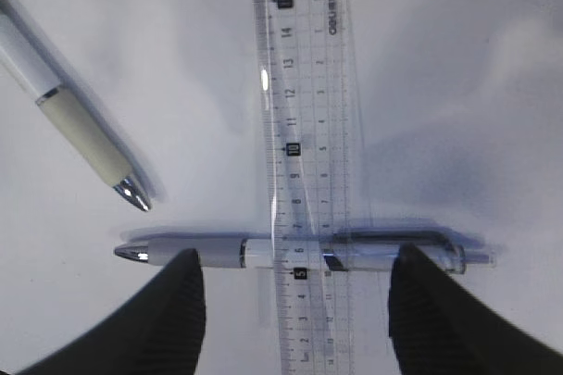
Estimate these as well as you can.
the ruler near 303,24 from fingertips, gripper axes = 0.2 inches to the right; 2.1 inches up; 2.2 inches forward
the pen near 40,81 left-right relation to gripper = left
the pen near 40,81 offset from the jaw tips along pointing direction = 2.5 inches
